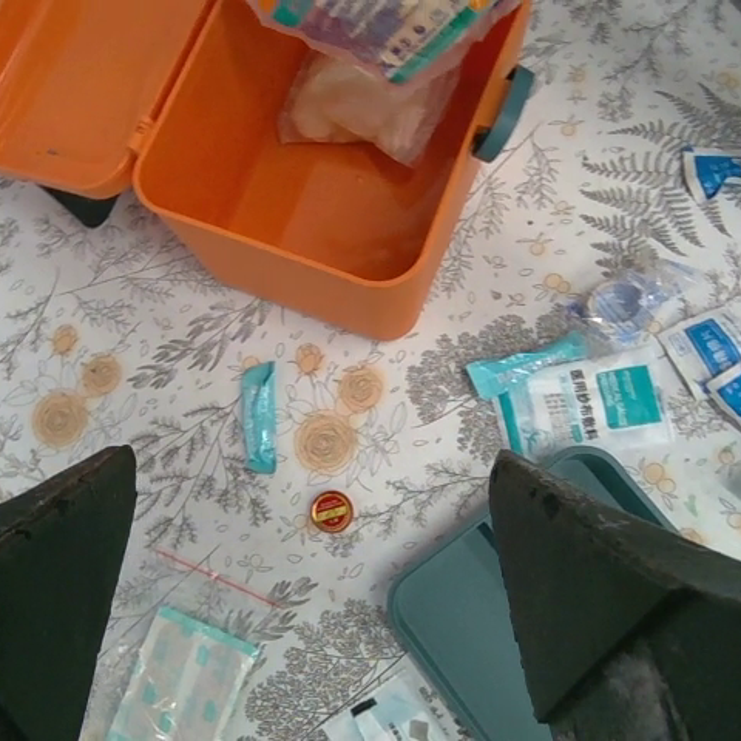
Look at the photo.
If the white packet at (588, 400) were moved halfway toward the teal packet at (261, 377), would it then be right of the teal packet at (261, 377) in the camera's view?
yes
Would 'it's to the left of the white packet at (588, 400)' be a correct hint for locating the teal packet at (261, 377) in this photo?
yes
